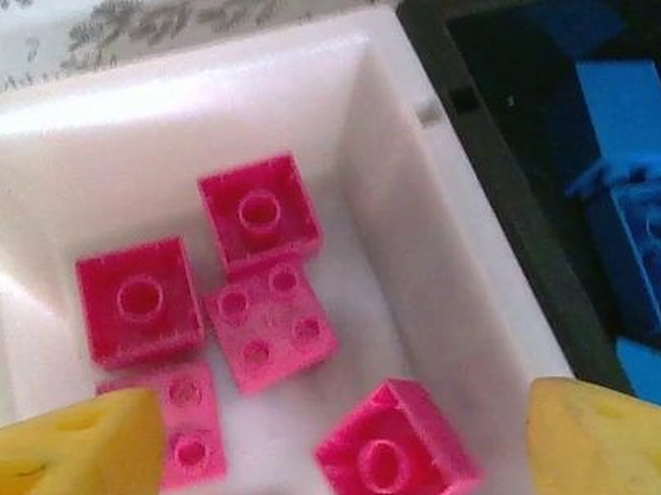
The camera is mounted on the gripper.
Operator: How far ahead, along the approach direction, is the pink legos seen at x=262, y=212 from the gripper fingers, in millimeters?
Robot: 108 millimeters
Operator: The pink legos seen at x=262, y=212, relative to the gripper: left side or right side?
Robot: left
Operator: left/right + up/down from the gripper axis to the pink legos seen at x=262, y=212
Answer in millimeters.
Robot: left by 24 millimeters, down by 25 millimeters
